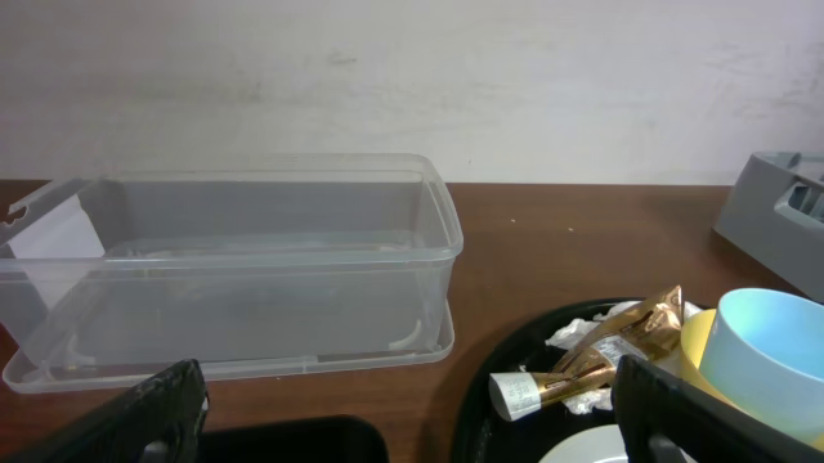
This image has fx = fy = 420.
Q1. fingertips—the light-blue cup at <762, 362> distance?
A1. 0.229 m

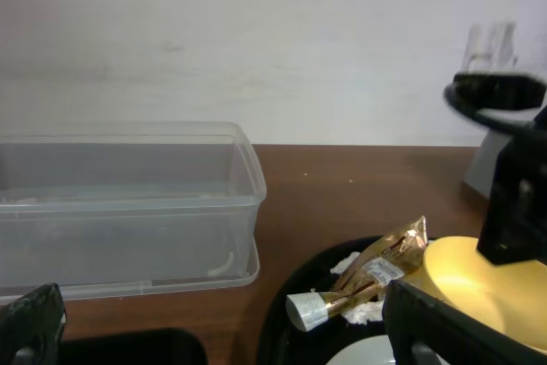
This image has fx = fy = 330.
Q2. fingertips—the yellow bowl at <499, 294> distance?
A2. 0.346 m

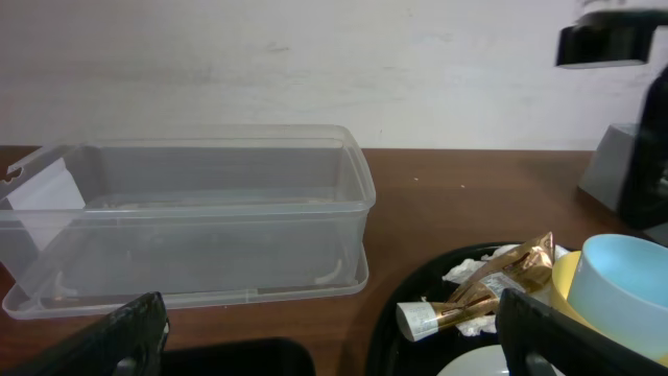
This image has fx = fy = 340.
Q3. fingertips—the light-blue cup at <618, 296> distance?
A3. 0.230 m

